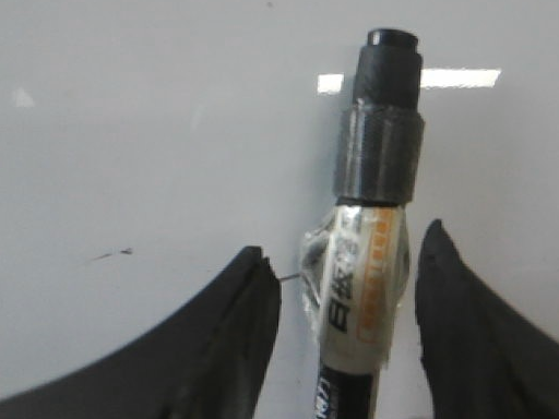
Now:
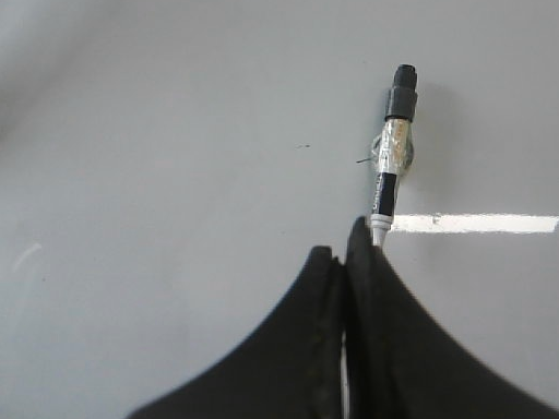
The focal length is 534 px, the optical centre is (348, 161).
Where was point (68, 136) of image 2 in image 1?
out of view
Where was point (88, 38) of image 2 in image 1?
out of view
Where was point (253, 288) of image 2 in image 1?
out of view
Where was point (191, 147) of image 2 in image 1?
out of view
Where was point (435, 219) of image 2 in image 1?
hidden
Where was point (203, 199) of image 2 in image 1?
out of view
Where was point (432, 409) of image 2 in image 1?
on the gripper
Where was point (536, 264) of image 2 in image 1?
out of view
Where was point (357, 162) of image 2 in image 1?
hidden
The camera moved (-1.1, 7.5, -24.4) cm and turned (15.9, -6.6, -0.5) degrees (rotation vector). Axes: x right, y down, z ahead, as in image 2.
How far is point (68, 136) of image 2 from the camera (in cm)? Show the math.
Same point in image 1: out of view, so can't triangulate
Depth ≈ 38.4 cm
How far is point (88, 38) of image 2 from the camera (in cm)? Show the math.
Same point in image 1: out of view, so can't triangulate
Depth ≈ 39.9 cm
